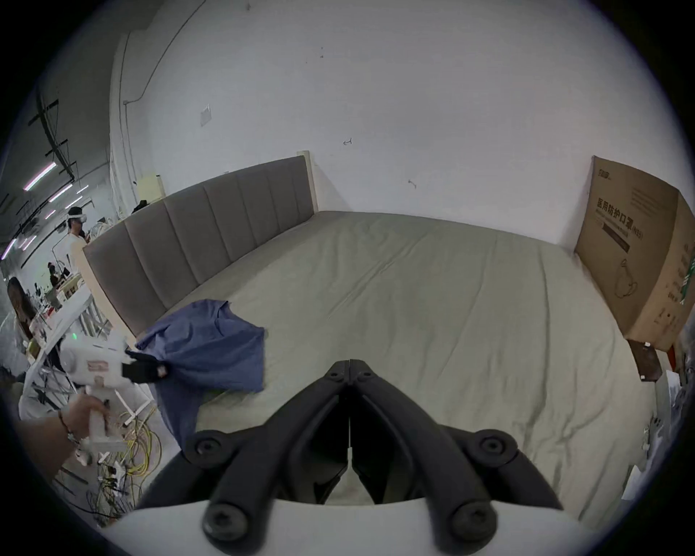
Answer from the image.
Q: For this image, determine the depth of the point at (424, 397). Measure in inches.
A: 11.3 inches
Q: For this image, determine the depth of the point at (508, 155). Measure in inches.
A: 23.7 inches
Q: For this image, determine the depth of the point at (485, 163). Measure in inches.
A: 26.7 inches
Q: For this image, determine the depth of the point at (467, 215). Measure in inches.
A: 33.7 inches
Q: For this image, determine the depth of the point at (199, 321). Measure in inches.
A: 18.4 inches
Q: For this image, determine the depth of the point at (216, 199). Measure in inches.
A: 25.6 inches
